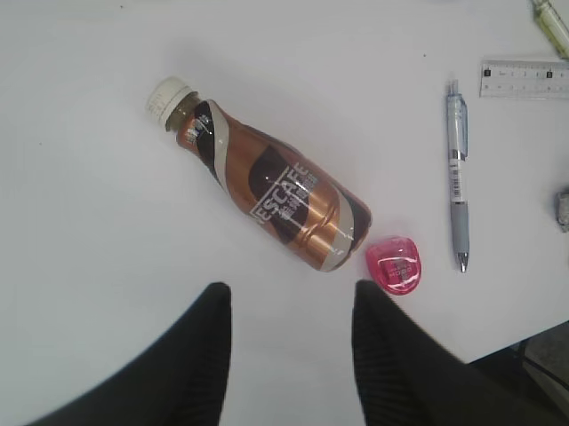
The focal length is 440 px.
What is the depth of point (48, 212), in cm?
31.3
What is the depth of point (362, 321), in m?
0.107
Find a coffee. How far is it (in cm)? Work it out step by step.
Pixel: (276, 200)
Opposite edges: (156, 89), (355, 249)
Size in pixels = sqrt((355 - 156)^2 + (249 - 89)^2) = 255 px
Actual size: about 16.4 cm
Distance = focal length * actual size / size in pixels = 440 * 16.4 / 255 = 28.3 cm
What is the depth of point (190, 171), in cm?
32.4
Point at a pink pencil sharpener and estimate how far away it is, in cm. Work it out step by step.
Pixel: (395, 264)
Opposite edges: (388, 238), (400, 294)
Size in pixels = sqrt((400 - 388)^2 + (294 - 238)^2) = 57 px
Actual size: about 4.3 cm
Distance = focal length * actual size / size in pixels = 440 * 4.3 / 57 = 33.2 cm
